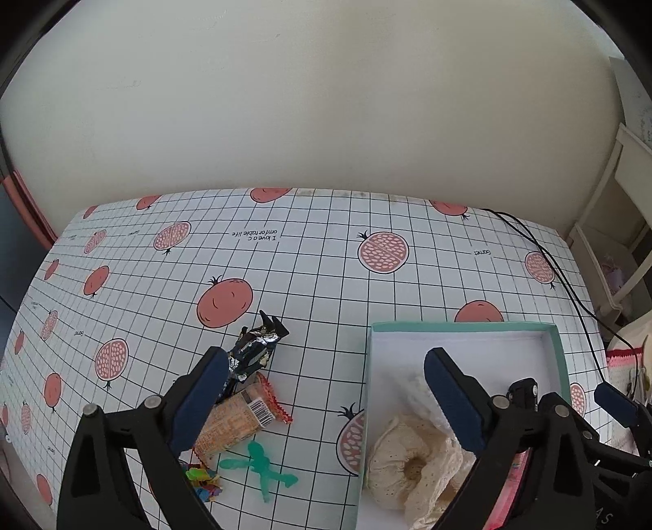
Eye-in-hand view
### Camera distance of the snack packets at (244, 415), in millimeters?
192 millimeters.

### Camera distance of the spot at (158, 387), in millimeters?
215 millimeters.

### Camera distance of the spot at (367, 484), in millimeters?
149 millimeters.

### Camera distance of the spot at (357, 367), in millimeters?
239 millimeters.

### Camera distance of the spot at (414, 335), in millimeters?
253 millimeters.

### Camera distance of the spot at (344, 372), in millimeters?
237 millimeters.

